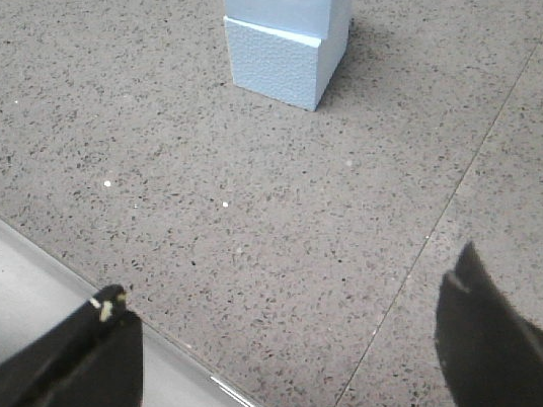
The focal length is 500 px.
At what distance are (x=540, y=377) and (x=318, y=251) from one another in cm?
20.7

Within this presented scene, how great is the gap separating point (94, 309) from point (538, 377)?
78mm

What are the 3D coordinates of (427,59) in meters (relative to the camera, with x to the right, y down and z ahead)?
(0.108, -0.100, 0.342)

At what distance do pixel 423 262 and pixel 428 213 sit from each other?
3.1cm

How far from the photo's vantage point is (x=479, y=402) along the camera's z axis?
96mm

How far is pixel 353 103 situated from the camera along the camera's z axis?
327 mm

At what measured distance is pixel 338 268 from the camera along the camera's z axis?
276 mm

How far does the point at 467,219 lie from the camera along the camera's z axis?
0.941ft

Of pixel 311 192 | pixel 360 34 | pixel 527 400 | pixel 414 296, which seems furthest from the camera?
pixel 360 34

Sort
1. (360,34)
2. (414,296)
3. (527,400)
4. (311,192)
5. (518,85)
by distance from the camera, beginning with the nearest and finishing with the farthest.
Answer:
(527,400)
(414,296)
(311,192)
(518,85)
(360,34)

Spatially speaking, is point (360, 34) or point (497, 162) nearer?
point (497, 162)

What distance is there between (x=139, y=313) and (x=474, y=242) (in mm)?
187

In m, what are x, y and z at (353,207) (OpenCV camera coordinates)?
(0.048, 0.002, 0.293)

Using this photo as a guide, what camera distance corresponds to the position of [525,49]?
34.4cm

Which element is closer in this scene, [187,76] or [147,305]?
[147,305]

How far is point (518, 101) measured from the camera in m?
0.323

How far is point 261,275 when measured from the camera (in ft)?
0.903

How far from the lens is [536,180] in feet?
0.973

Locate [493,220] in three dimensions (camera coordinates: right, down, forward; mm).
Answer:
(127, 9, 286)

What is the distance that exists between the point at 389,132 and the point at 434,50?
0.259 feet

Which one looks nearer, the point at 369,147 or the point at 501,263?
the point at 501,263

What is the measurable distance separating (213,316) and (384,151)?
0.470 feet

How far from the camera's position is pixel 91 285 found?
0.933 ft
